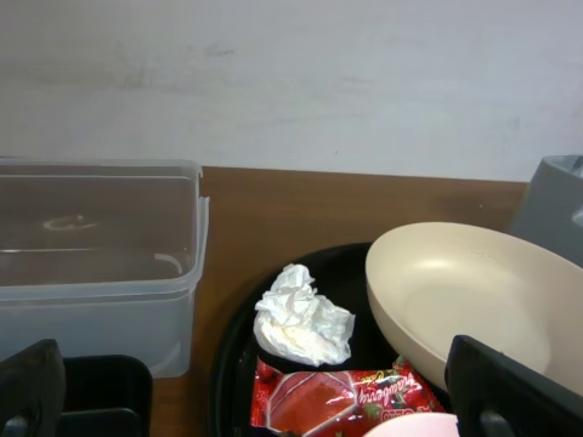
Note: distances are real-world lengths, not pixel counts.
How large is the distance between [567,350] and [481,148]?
0.397 metres

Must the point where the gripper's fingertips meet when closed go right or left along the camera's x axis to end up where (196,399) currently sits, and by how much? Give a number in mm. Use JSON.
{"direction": "left", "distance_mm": 59}

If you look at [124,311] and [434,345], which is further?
[434,345]

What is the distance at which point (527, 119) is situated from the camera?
0.635 metres

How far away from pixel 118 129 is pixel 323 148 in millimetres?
317

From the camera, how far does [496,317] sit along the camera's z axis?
378mm

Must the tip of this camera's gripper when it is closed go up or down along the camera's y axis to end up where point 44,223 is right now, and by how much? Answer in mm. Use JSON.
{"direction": "up", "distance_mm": 29}

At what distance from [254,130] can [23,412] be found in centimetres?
55.5

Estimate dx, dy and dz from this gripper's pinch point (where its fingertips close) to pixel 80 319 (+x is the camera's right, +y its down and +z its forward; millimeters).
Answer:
(-114, 25, 124)

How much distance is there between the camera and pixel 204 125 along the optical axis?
59.0 centimetres

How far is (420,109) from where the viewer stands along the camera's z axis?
61.1 centimetres

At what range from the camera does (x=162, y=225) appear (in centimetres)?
39.3

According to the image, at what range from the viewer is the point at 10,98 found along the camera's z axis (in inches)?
21.29

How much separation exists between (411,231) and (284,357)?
0.188 metres

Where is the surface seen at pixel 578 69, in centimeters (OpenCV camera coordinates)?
(41.7, -21.7, 60.4)

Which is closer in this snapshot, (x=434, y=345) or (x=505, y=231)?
(x=434, y=345)

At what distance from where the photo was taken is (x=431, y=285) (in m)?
0.402

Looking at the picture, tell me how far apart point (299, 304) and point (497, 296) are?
0.213 meters

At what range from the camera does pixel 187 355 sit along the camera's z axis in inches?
10.81

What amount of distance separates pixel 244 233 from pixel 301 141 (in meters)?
0.218

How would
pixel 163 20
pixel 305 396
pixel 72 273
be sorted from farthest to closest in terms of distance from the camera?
pixel 163 20 > pixel 72 273 > pixel 305 396

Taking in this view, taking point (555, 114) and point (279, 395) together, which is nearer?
point (279, 395)

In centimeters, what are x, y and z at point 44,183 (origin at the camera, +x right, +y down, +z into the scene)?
(-23.0, -3.2, 34.8)

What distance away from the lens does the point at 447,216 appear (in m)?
0.552

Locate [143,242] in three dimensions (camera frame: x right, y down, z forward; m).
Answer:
(-0.154, 0.024, 0.398)

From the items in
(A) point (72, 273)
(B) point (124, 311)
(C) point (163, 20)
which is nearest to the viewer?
(B) point (124, 311)

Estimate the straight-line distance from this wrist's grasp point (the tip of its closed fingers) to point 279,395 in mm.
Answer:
173
